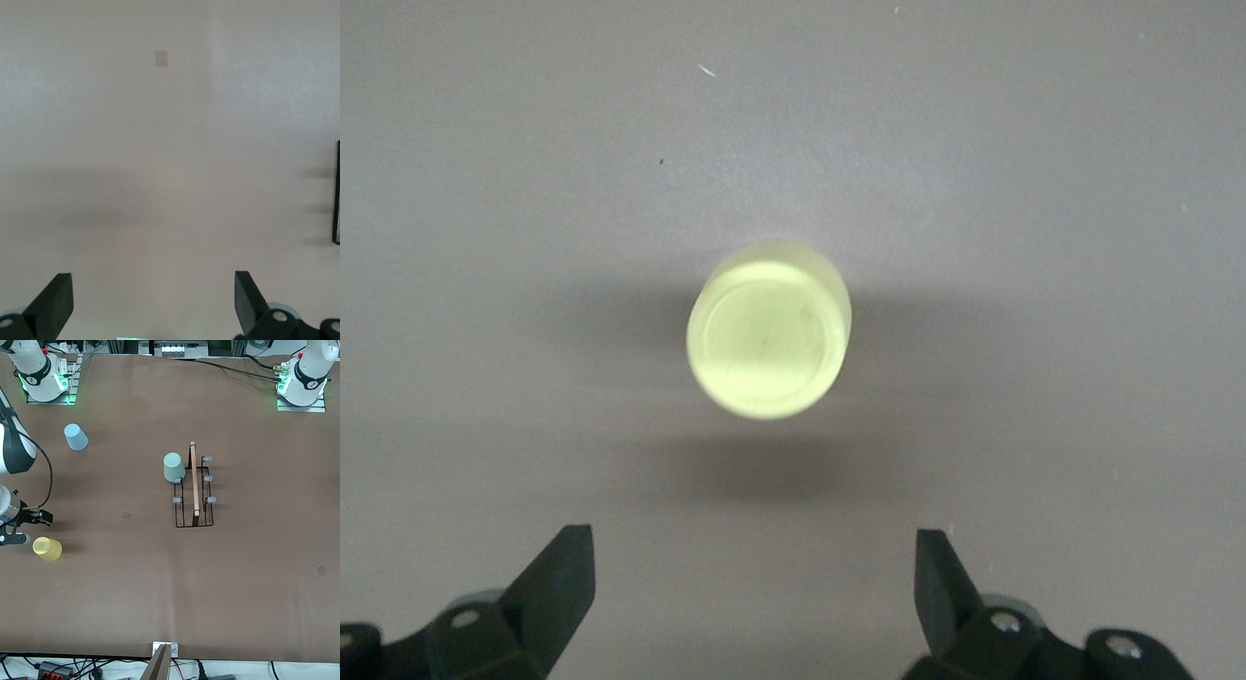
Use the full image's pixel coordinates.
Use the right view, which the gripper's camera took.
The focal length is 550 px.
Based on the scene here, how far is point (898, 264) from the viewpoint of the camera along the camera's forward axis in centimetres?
27.0

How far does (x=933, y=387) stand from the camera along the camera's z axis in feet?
0.917

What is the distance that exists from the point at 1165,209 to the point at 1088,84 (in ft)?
0.235

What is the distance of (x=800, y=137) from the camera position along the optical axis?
261 millimetres

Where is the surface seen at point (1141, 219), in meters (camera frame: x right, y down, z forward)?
(0.169, -0.060, 0.266)

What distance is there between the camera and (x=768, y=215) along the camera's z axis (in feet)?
0.876

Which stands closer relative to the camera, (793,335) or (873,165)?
(793,335)

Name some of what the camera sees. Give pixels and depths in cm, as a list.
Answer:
- yellow cup (767, 334): 19.0 cm

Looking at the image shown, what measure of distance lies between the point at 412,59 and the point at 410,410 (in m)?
0.173

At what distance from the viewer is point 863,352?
27.7 centimetres

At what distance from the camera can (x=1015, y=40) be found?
25.5 centimetres

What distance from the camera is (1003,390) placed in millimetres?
279

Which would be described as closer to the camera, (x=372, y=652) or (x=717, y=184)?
(x=372, y=652)

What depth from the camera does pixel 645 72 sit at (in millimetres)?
257

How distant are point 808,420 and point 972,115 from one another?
0.168 meters

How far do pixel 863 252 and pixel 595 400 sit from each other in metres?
0.156

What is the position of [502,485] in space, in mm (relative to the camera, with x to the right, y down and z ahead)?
(-157, 76, 289)

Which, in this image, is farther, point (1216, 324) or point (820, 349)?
point (1216, 324)
